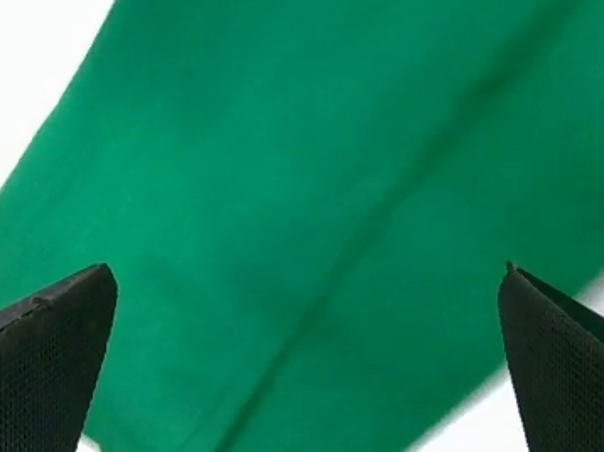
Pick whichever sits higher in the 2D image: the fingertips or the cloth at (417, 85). The cloth at (417, 85).
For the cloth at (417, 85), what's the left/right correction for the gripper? 3.1 cm right.
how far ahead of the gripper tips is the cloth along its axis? 7.1 cm.
